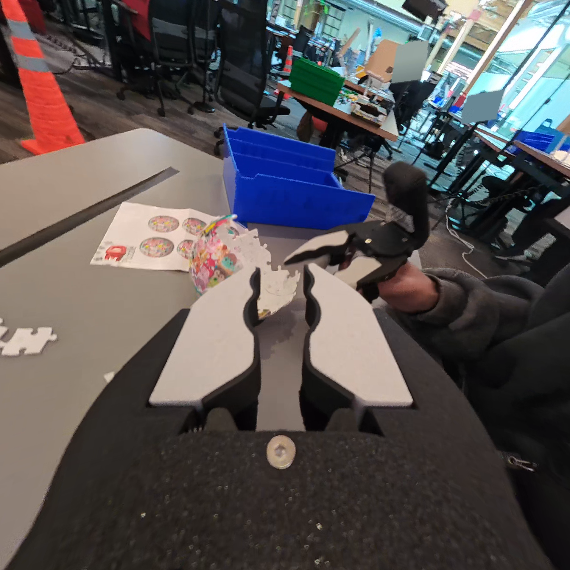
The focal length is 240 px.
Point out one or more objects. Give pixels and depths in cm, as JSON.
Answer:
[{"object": "blue bin", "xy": [286, 191], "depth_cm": 42.1}]

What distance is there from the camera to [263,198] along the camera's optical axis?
42.4 centimetres

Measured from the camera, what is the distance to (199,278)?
0.794ft

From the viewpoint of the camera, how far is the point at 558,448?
24.2cm

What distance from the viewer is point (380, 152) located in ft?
12.708

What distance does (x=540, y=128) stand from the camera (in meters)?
2.344

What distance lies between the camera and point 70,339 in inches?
9.60

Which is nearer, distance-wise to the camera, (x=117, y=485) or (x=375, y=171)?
(x=117, y=485)

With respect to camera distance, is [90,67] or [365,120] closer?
[365,120]

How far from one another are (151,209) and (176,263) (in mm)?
135

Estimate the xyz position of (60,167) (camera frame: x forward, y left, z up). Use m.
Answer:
(0.412, 0.388, 0.203)

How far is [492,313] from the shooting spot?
32.2cm

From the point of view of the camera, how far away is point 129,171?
0.461 metres

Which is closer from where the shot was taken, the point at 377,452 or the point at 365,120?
the point at 377,452

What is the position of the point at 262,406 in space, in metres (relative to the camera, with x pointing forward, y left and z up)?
(0.256, 0.024, -0.129)

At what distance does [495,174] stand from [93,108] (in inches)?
183.72

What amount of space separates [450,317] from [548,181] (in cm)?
226.0

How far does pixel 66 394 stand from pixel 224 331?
23.2 centimetres
